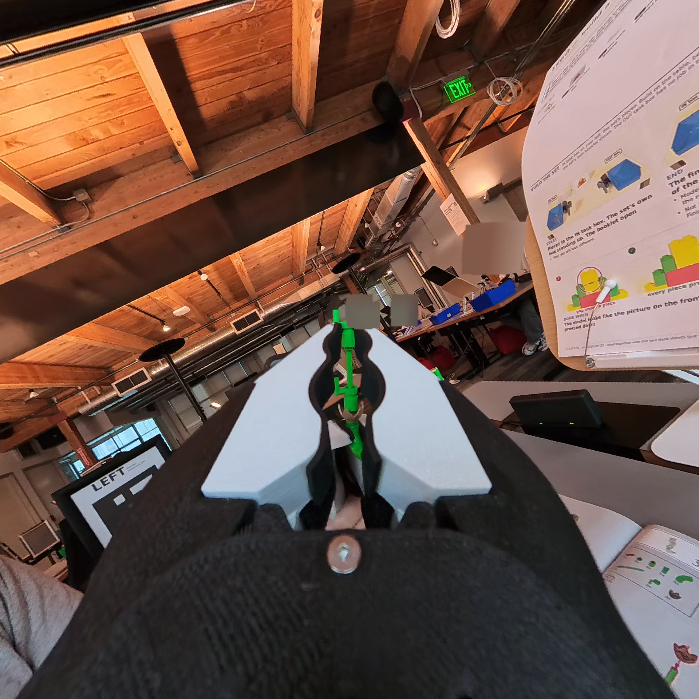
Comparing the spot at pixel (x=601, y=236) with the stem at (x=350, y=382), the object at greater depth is the spot at pixel (x=601, y=236).
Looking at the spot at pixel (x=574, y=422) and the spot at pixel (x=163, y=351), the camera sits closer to the spot at pixel (x=574, y=422).
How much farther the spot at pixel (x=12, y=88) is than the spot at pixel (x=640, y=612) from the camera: 159 cm.
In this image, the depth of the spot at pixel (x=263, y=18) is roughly 222 cm.
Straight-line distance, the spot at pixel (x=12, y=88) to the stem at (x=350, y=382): 313 cm.
